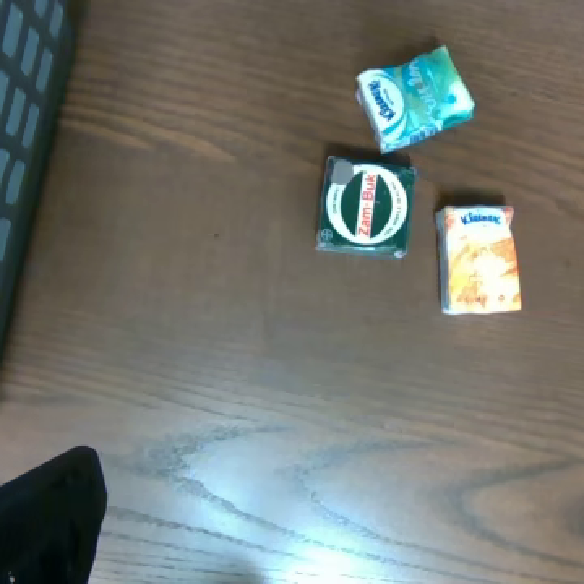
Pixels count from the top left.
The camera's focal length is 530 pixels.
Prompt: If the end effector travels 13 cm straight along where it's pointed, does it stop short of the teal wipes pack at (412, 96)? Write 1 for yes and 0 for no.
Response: 1

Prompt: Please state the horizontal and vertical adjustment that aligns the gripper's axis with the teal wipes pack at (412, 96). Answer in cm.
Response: 3.9 to the right, 3.5 up

